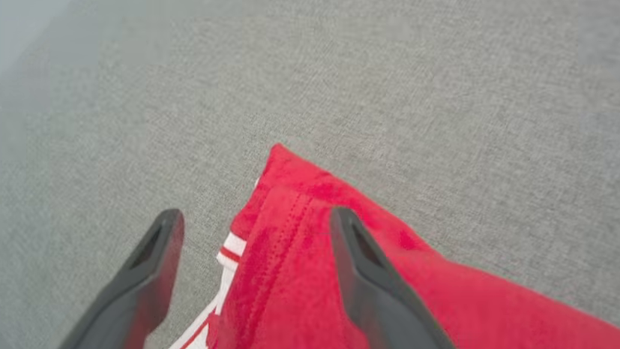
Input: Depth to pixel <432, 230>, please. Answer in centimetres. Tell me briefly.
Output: Pixel <432, 230> lies at roughly 18.4cm from the camera.
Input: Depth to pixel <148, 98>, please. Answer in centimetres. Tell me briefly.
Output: Pixel <148, 98> lies at roughly 26.3cm from the camera.
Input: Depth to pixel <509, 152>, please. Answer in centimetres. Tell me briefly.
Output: Pixel <509, 152> lies at roughly 19.7cm from the camera.
